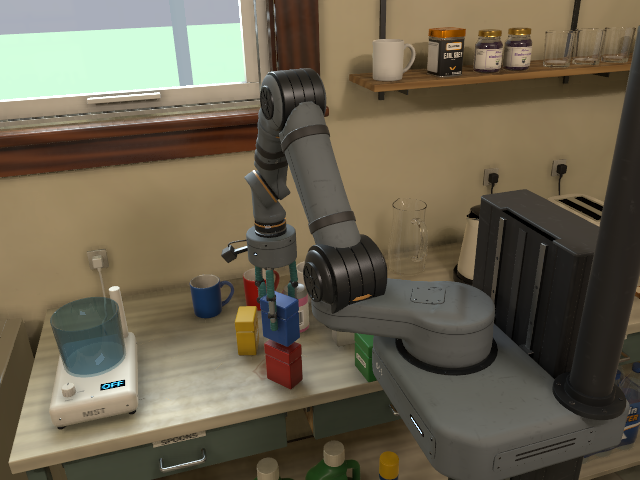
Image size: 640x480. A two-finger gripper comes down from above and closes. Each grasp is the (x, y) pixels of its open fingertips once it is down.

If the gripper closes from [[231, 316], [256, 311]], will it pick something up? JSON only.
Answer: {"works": false, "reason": "slips"}

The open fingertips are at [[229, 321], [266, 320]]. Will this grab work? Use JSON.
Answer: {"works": true}

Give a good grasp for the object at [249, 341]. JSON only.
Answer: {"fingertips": [[233, 324], [261, 324]]}

